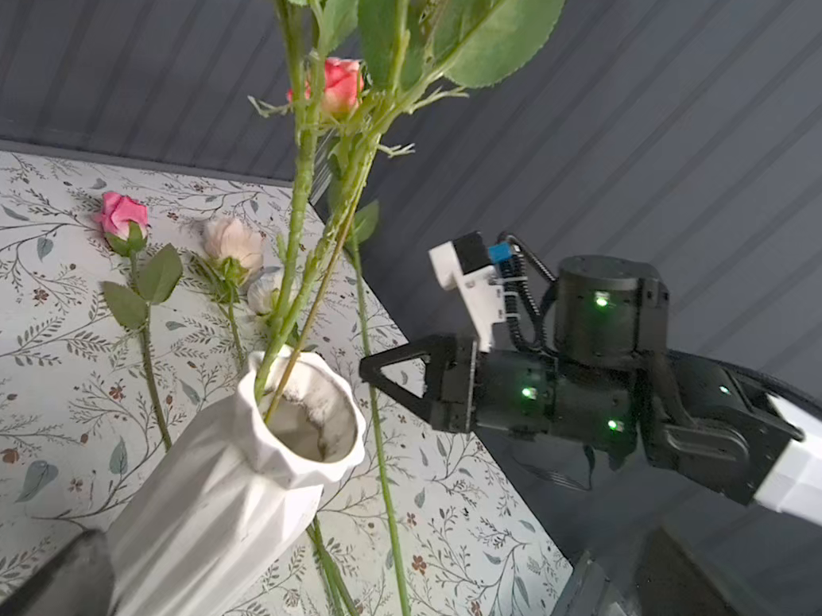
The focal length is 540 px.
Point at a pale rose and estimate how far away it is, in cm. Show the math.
Pixel: (234, 242)
Endpoints: (205, 229), (262, 259)
Apparent size = sqrt((262 - 205)^2 + (259 - 229)^2) = 64 px
Physical size ≈ 7.9 cm
Depth = focal length * physical size / apparent size = 540 * 7.9 / 64 = 66.7 cm
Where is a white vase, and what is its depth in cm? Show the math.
Pixel: (223, 507)
Endpoints: (146, 480), (260, 576)
Apparent size = sqrt((260 - 146)^2 + (576 - 480)^2) = 149 px
Physical size ≈ 7.2 cm
Depth = focal length * physical size / apparent size = 540 * 7.2 / 149 = 26.1 cm
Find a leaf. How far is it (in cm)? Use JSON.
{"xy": [498, 17], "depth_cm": 17.0}
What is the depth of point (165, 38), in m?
0.661
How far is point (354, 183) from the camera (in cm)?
20.3
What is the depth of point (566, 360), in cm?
37.8
